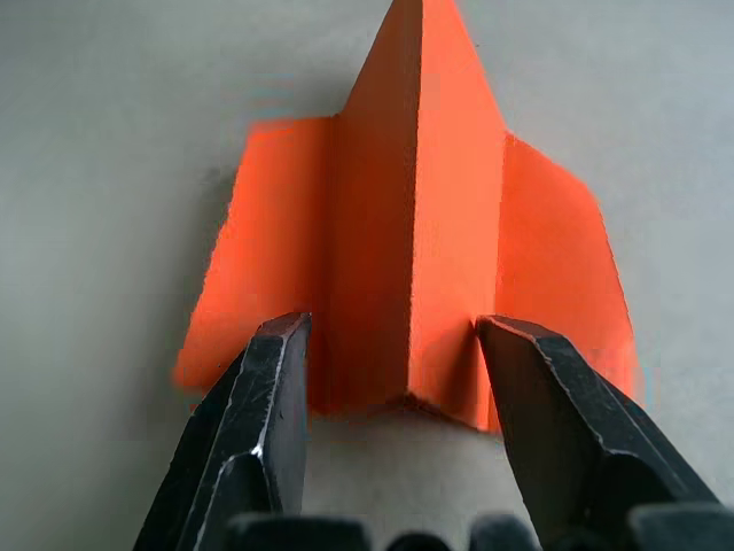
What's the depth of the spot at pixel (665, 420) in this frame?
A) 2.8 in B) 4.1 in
B
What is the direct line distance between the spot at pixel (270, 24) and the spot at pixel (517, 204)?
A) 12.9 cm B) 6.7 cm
A
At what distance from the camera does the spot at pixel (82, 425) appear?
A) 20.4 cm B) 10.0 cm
B
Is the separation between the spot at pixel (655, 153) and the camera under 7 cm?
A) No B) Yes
A
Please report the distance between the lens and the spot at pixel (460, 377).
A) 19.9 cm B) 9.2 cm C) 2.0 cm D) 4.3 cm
B
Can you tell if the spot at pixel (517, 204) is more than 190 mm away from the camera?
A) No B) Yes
A
